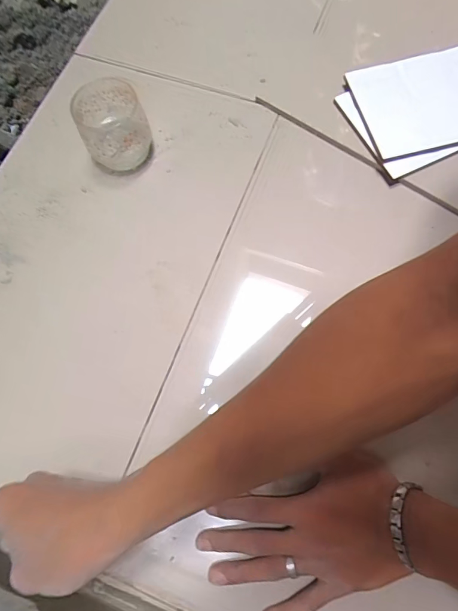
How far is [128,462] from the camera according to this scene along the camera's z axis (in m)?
0.368

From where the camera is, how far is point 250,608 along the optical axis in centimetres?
32.9

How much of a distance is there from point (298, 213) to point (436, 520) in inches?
13.02

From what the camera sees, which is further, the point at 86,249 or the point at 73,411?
the point at 86,249

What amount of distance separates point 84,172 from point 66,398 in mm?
270

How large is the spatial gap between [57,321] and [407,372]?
350 millimetres

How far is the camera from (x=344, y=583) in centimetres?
31.4

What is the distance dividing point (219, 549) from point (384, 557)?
0.442 feet

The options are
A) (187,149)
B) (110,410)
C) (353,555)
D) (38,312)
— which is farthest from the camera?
(187,149)

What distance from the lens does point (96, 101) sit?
45.3 centimetres

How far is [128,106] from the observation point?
1.527ft

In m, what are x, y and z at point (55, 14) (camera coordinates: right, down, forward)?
(-0.276, -0.463, 0.620)

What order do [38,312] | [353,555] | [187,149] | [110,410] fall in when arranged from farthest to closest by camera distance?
[187,149] > [38,312] > [110,410] > [353,555]

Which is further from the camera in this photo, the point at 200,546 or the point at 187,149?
the point at 187,149

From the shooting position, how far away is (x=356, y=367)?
224 millimetres

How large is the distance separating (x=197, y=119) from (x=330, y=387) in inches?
15.80

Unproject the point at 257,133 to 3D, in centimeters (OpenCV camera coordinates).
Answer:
(3.6, -21.5, 48.8)

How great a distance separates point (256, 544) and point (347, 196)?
0.379 metres

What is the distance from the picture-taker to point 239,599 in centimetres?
33.1

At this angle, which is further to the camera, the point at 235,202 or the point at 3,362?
the point at 235,202

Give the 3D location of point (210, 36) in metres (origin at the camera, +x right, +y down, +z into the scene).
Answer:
(-0.028, -0.401, 0.582)

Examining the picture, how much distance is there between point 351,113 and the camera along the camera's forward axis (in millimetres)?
471

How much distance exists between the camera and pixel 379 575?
1.031 ft
